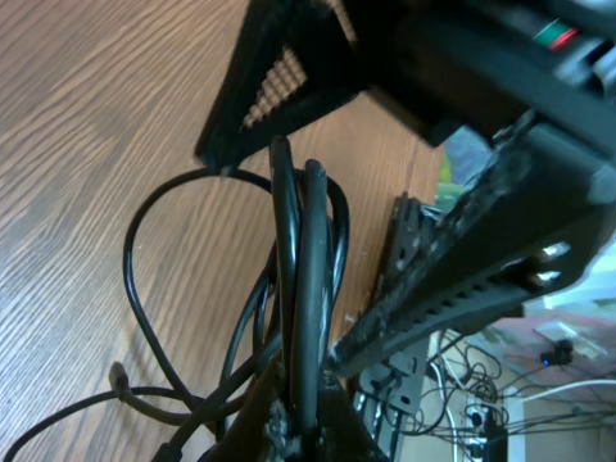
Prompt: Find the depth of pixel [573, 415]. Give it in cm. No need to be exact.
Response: 133

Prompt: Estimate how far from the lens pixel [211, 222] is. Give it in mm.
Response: 398

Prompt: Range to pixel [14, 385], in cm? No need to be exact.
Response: 28

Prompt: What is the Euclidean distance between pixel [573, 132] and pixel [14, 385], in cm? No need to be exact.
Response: 34

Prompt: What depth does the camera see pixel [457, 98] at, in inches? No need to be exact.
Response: 4

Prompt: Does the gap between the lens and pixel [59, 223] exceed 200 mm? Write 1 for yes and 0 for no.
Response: 1

